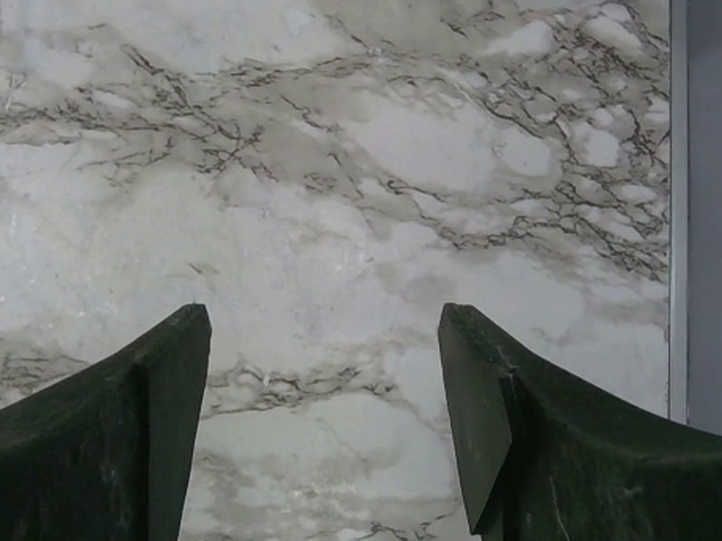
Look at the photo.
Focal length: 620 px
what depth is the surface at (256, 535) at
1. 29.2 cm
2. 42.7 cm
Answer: 1. 29.2 cm
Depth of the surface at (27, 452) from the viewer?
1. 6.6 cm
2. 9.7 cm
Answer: 1. 6.6 cm
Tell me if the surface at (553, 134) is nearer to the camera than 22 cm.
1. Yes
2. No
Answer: 2. No
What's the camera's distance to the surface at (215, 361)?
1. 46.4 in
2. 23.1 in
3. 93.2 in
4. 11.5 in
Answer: 4. 11.5 in
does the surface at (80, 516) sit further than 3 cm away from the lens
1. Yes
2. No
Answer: 1. Yes
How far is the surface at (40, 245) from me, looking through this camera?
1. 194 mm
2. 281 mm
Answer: 2. 281 mm
